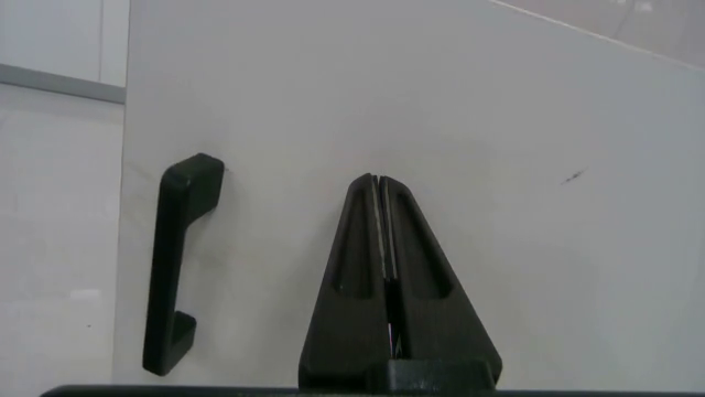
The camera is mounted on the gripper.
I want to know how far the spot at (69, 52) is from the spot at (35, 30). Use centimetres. approx. 11 cm
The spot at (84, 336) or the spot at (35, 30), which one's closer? the spot at (84, 336)
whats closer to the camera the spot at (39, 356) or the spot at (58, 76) the spot at (39, 356)
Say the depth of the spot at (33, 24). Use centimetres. approx. 131 cm
